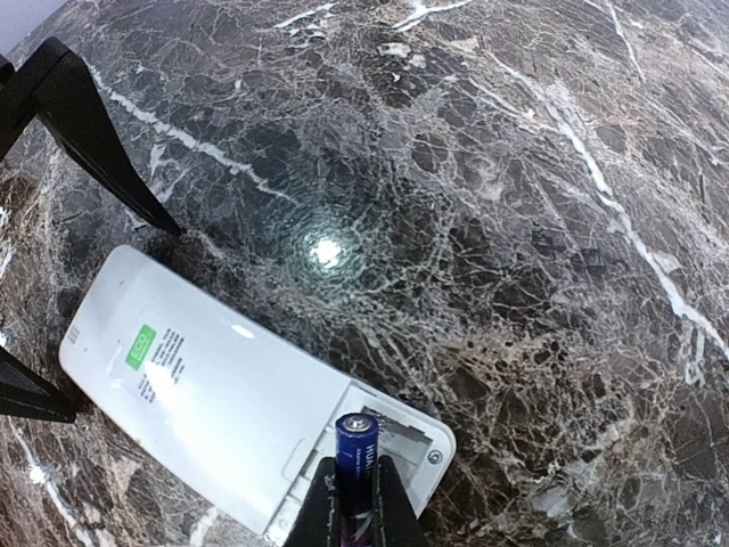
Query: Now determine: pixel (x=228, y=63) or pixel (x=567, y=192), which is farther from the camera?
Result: pixel (x=228, y=63)
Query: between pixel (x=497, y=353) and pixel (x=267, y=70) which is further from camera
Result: pixel (x=267, y=70)
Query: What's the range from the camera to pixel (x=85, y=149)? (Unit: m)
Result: 0.100
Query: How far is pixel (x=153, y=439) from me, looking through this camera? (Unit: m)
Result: 0.103
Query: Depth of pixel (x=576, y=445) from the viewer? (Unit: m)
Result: 0.101
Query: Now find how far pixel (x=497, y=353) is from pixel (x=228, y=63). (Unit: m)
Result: 0.199
